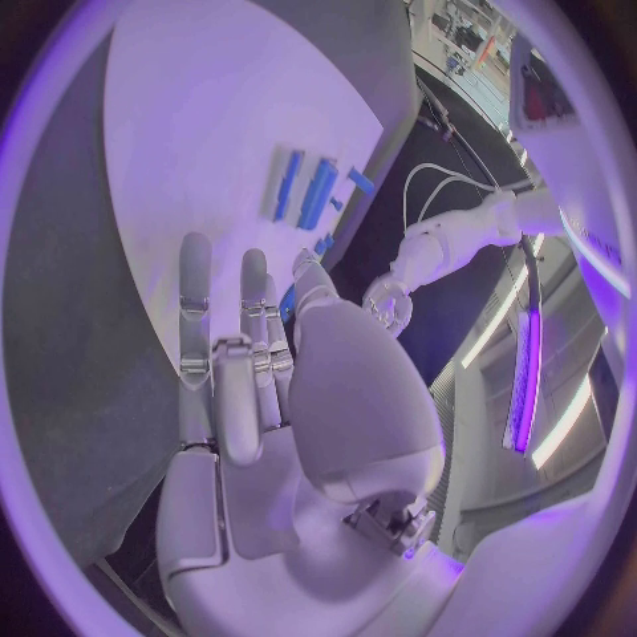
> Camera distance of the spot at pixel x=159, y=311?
approximately 4.0 inches
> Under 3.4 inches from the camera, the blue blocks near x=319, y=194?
no
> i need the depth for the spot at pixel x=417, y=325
approximately 42.3 inches
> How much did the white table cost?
Can't tell from the photo.
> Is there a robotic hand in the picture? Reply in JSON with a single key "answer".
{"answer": "yes"}
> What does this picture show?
A wide-angle view shows a robotic hand in front of a pale tabletop with several blue pieces on it, with another robot arm and hand to the right.
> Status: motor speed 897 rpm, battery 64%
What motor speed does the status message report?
The motor speed is 897 rpm.
